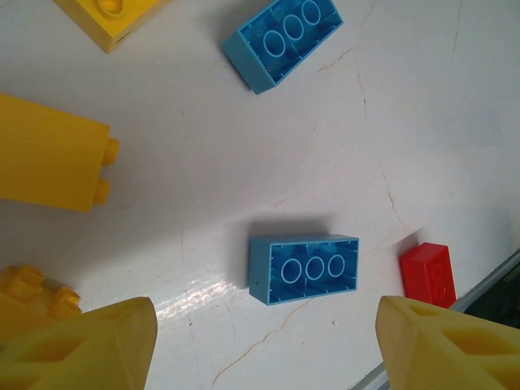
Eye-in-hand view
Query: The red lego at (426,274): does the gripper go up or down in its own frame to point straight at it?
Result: In the end effector's frame, the vertical direction toward the red lego at (426,274) is down.
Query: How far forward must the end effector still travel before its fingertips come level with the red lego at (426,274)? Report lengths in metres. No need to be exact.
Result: The remaining forward travel before the fingers are even with the red lego at (426,274) is 0.11 metres.
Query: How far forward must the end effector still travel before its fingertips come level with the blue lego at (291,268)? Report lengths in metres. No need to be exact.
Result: The remaining forward travel before the fingers are even with the blue lego at (291,268) is 0.07 metres.
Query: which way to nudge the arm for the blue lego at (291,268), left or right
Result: To grasp the blue lego at (291,268), the jaws have to slide right.
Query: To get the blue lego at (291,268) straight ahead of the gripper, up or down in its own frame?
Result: To aim directly at the blue lego at (291,268), the end effector must shift, in its own frame, down.
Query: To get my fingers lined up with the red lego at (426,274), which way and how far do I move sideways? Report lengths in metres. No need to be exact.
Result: Compared with the fingertips, the red lego at (426,274) sits off to the side by 0.12 metres right.
